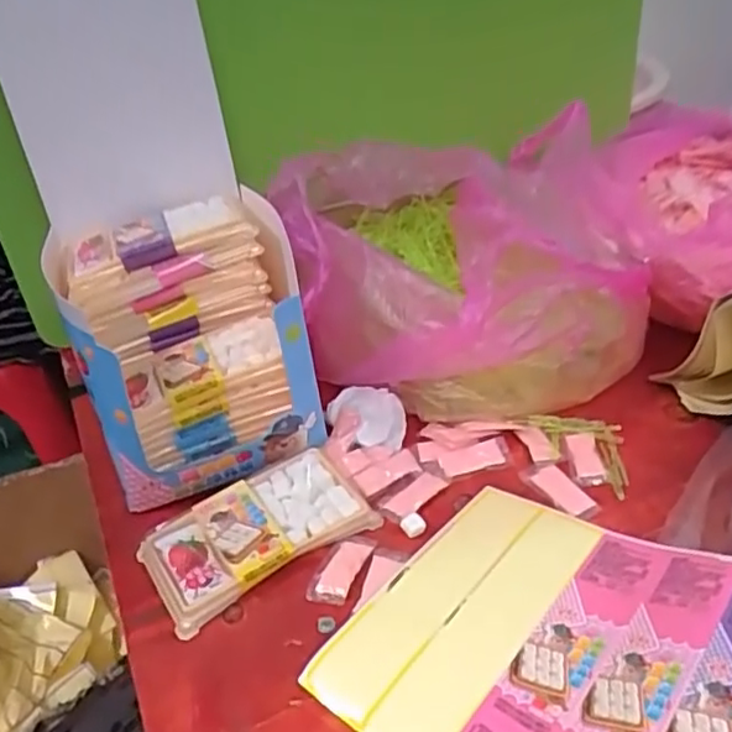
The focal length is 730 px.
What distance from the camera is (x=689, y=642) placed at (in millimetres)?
347

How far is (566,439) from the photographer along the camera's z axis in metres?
0.52

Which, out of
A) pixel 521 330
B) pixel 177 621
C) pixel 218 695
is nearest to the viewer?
pixel 218 695

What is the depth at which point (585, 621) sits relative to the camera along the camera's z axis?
38.5 centimetres

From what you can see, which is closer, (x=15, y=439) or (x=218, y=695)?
(x=218, y=695)

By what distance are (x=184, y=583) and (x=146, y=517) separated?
86 mm

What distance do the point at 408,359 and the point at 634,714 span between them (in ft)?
0.83

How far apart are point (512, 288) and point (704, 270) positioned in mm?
161

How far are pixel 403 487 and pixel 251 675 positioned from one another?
0.16 meters

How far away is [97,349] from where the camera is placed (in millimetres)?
434

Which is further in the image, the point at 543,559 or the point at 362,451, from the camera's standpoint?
the point at 362,451

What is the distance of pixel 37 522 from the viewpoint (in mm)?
1174

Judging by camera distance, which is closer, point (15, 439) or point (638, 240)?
point (638, 240)

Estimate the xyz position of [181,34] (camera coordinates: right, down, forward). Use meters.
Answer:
(-0.138, -0.247, 0.546)

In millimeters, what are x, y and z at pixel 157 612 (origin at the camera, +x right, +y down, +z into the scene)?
(-124, 146, 435)

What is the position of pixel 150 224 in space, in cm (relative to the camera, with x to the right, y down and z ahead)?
(-15.7, -10.3, 53.5)

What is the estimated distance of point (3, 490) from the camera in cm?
115.7

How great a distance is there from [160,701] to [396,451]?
0.715 ft

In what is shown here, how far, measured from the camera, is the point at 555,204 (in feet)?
2.25

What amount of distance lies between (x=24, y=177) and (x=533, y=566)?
0.44m

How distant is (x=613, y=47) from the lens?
62.7cm

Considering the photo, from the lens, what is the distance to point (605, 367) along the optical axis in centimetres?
53.9

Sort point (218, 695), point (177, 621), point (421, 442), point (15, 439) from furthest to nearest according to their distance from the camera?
point (15, 439), point (421, 442), point (177, 621), point (218, 695)
